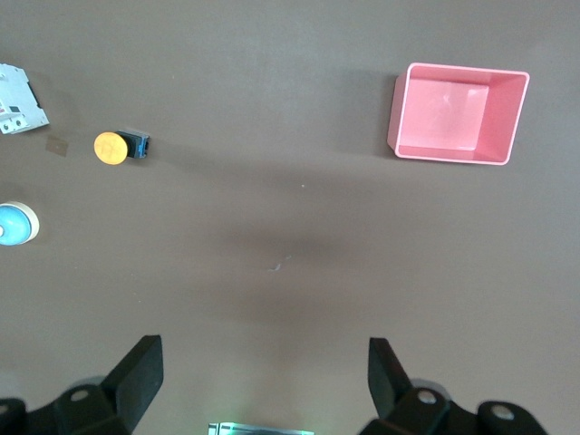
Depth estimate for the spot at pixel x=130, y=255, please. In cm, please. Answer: approx. 54.4 cm
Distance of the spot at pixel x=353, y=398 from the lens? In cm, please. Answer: approx. 63.1 cm
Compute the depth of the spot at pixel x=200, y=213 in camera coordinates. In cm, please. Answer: approx. 52.5 cm
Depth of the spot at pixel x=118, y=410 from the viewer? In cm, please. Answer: approx. 11.2 cm
